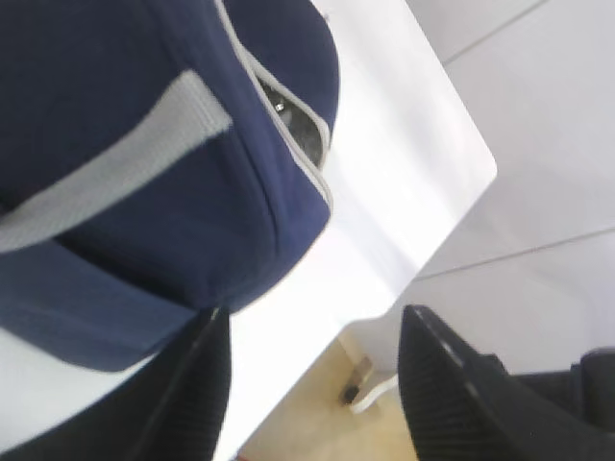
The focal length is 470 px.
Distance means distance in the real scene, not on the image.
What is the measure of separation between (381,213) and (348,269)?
0.298 feet

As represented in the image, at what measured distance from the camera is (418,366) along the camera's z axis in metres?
0.102

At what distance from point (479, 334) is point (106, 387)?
925 millimetres

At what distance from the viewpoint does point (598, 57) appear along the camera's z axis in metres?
0.657

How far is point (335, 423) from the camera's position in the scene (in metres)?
1.316

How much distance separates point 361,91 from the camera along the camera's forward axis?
0.567 m

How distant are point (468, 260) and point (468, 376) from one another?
37.21 inches

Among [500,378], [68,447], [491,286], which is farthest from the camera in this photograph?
[491,286]

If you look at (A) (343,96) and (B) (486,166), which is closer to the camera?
(A) (343,96)

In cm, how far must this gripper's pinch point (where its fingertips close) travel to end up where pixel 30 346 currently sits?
22.8

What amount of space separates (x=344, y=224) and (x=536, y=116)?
45.1cm

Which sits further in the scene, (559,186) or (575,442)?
(559,186)

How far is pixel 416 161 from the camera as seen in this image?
0.601 metres

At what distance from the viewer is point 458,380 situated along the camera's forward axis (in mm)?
82

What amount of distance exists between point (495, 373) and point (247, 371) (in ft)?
0.983

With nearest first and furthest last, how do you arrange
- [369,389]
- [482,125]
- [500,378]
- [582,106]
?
[500,378] < [582,106] < [482,125] < [369,389]

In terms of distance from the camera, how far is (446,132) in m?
0.673

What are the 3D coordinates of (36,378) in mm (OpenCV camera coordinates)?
(-155, 94, 273)

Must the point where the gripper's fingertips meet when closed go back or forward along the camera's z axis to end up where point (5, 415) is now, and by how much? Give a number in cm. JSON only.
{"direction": "forward", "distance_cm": 13.8}

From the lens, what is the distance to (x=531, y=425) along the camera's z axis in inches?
2.70

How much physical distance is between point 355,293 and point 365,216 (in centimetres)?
8.9

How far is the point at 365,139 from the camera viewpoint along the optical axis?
545 millimetres

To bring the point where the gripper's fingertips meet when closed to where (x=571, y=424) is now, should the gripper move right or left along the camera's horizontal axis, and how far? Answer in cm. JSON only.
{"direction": "right", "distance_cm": 3.6}

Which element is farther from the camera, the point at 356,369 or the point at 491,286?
the point at 356,369

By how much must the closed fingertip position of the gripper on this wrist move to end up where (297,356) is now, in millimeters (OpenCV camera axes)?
(-11, 86, 273)

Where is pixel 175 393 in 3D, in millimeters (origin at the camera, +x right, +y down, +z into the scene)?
(-22, 29, 79)

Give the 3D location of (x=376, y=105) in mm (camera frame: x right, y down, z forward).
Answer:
(84, -134, 580)
